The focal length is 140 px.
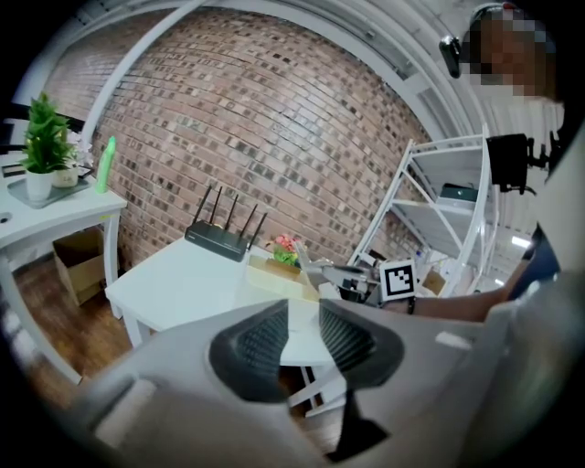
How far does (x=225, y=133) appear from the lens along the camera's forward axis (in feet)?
1.90

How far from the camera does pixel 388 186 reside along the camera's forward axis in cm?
84.6

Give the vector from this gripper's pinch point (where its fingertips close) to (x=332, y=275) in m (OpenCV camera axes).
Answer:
(0.072, 0.039, 0.174)

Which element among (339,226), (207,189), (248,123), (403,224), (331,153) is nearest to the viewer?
(207,189)

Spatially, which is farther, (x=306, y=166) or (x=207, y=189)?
(x=306, y=166)

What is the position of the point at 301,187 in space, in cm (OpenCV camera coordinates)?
(3.3, -24.8, 74.0)

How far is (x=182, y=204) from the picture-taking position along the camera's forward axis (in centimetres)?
61.8

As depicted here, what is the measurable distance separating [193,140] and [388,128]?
125.2cm

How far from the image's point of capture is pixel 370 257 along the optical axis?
2.562 feet

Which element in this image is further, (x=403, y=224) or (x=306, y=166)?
(x=403, y=224)

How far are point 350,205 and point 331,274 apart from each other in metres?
0.66

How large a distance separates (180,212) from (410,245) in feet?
5.76

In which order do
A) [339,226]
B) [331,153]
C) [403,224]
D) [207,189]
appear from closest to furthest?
[207,189] → [331,153] → [339,226] → [403,224]

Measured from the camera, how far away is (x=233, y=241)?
56.4 centimetres

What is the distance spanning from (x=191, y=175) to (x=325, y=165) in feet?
2.42

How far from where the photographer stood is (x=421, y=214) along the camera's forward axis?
0.68 m

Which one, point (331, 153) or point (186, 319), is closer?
point (186, 319)

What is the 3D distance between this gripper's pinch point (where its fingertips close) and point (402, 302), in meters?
0.22

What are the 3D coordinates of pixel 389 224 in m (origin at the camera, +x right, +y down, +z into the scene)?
(0.717, -0.063, 0.926)

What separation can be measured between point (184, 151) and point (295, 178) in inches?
24.69

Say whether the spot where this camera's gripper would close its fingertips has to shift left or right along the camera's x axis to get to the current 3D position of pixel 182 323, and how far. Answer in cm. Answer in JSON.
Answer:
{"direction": "left", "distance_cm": 22.6}

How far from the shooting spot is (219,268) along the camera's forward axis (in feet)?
1.39

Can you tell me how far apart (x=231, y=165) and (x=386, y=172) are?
982mm

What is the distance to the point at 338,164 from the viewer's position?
2.448ft

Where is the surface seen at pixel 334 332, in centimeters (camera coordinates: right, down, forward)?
(3.0, 7.6, 9.0)

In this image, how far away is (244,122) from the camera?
58.4 centimetres

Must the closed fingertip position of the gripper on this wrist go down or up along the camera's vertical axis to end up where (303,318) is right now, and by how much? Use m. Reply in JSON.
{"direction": "down", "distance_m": 0.161}
